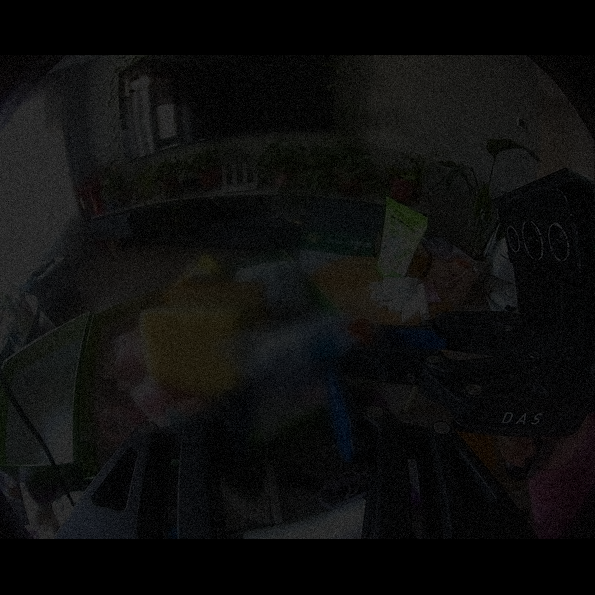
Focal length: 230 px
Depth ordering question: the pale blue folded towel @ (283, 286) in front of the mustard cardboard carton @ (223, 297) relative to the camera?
No.
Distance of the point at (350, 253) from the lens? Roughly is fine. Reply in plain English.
That's 101cm.
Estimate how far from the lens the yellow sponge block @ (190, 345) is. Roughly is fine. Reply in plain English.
The yellow sponge block @ (190, 345) sits about 16cm away.
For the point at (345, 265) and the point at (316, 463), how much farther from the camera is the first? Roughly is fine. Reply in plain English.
43cm farther.
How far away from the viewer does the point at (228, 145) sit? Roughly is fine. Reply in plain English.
Looks like 114cm.
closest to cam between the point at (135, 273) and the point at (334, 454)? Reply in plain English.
Going with the point at (334, 454).
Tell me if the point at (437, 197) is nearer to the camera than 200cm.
Yes.
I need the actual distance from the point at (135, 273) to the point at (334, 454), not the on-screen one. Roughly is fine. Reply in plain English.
Roughly 170cm in a straight line.
